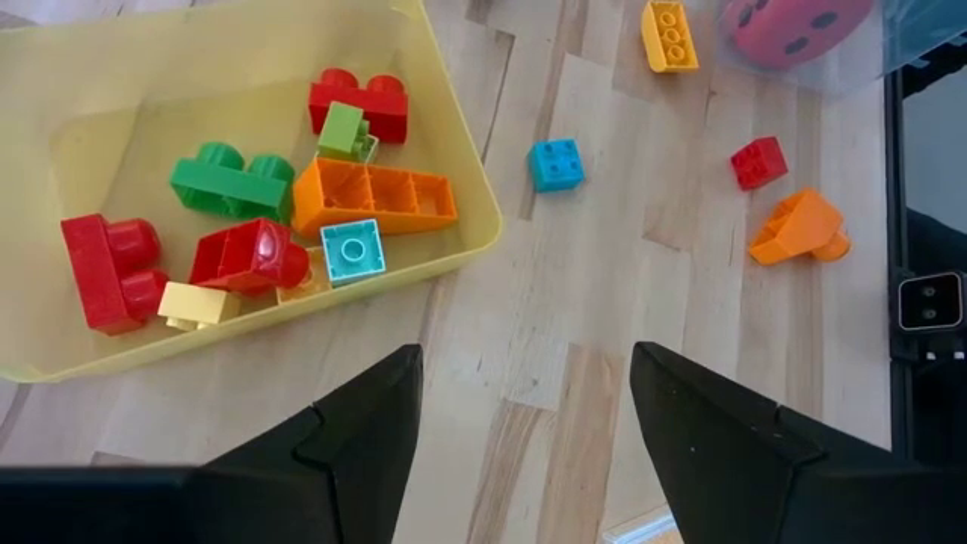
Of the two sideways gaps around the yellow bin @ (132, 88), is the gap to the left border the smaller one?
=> yes
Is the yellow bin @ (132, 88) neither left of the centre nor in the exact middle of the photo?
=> no
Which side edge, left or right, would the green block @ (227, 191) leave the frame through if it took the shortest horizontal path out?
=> left
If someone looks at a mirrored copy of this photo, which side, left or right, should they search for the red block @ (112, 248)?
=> right
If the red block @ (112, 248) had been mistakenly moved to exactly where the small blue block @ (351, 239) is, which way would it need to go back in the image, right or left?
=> left
